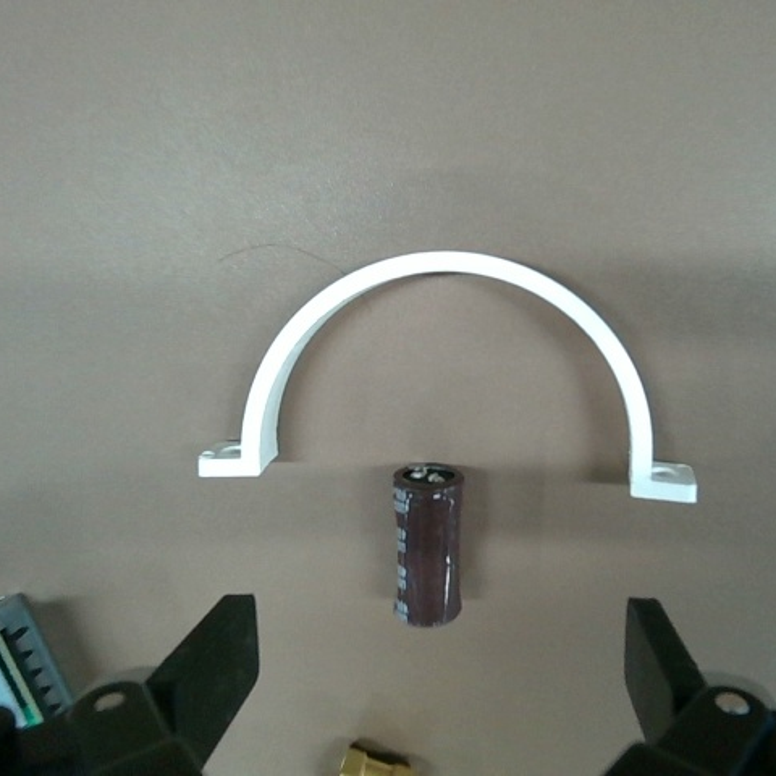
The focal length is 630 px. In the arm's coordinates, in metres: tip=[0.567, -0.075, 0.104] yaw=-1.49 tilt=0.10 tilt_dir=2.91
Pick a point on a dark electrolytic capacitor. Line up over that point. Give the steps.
Dark electrolytic capacitor: at (427, 489)
Spot straight below the gripper: (461, 508)
Error right in the image ≈ -0.013 m
Error up in the image ≈ 0.010 m
Image right, in the arm's axes = (cos(yaw), sin(yaw)) = (cos(-1.49), sin(-1.49)) = (0.081, -0.997)
Image up, in the arm's axes = (-sin(yaw), cos(yaw)) = (0.997, 0.081)
Move = error right × image right + error up × image up = -0.013 × (0.081, -0.997) + 0.010 × (0.997, 0.081) = (0.009, 0.014) m
Goal = tip + move = (0.567, -0.075) + (0.009, 0.014) = (0.576, -0.061) m
Length of the move = √(0.009² + 0.014²) = 0.017 m
Lined up already (within 0.02 m)? 0.017 < 0.02, so yes
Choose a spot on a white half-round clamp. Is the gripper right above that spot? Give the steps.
White half-round clamp: at (233, 459)
Spot straight below the gripper: (461, 508)
Error right in the image ≈ -0.089 m
Error up in the image ≈ 0.022 m
Image right, in the arm's axes = (cos(yaw), sin(yaw)) = (cos(-1.49), sin(-1.49)) = (0.081, -0.997)
Image up, in the arm's axes = (-sin(yaw), cos(yaw)) = (0.997, 0.081)
Move = error right × image right + error up × image up = -0.089 × (0.081, -0.997) + 0.022 × (0.997, 0.081) = (0.015, 0.091) m
Goal = tip + move = (0.567, -0.075) + (0.015, 0.091) = (0.582, 0.016) m
Length of the move = √(0.015² + 0.091²) = 0.092 m
Lined up (within 0.02 m)? 0.092 ≥ 0.02, so no
